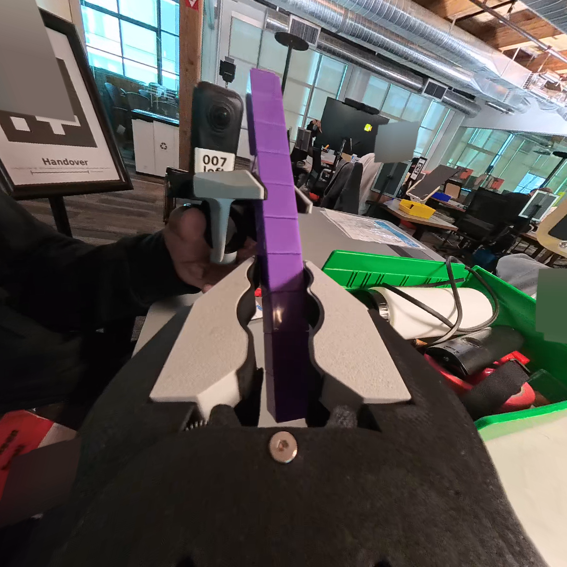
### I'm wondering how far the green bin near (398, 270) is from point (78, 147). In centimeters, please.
66.3 cm.

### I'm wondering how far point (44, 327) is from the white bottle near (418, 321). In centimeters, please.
41.7 cm.

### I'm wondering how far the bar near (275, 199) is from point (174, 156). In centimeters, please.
404.8 cm.

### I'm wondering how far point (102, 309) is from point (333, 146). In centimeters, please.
545.2 cm.

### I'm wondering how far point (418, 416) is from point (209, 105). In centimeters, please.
26.4 cm.

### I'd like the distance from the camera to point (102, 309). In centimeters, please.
27.3 cm.

